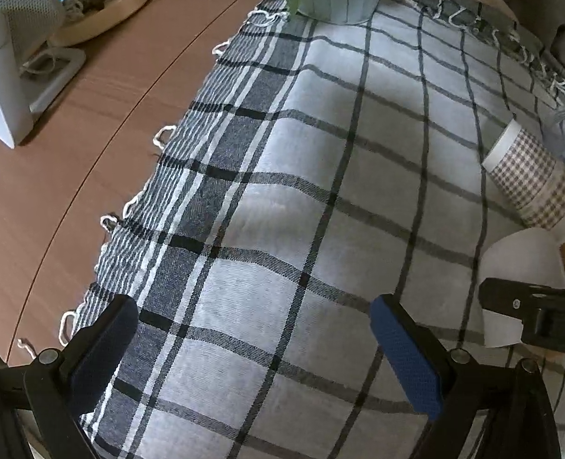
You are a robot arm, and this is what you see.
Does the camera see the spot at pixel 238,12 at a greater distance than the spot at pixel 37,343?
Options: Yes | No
Yes
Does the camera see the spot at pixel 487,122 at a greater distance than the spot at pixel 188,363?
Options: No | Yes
Yes
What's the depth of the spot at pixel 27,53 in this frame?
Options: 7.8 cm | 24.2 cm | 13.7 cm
13.7 cm
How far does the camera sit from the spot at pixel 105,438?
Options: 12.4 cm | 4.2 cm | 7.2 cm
12.4 cm
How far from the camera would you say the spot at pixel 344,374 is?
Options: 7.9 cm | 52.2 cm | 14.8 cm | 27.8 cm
14.8 cm
